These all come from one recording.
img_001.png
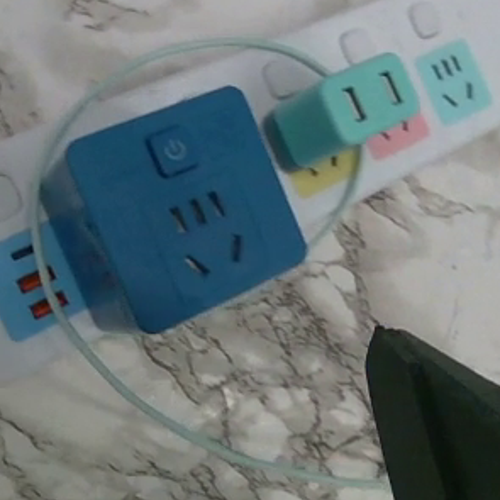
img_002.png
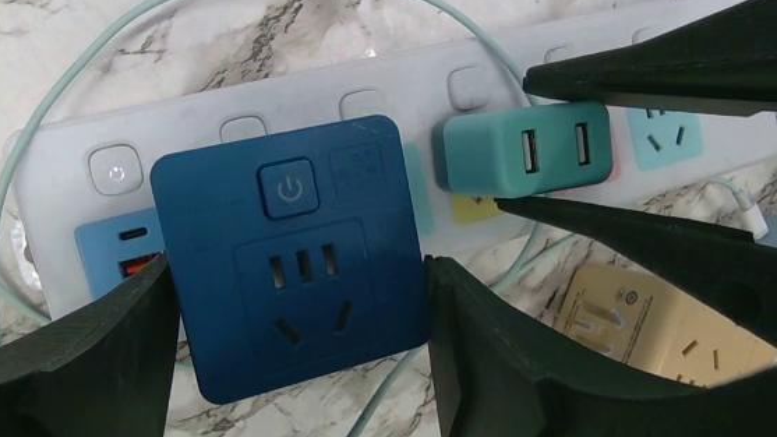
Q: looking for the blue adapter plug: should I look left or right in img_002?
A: right
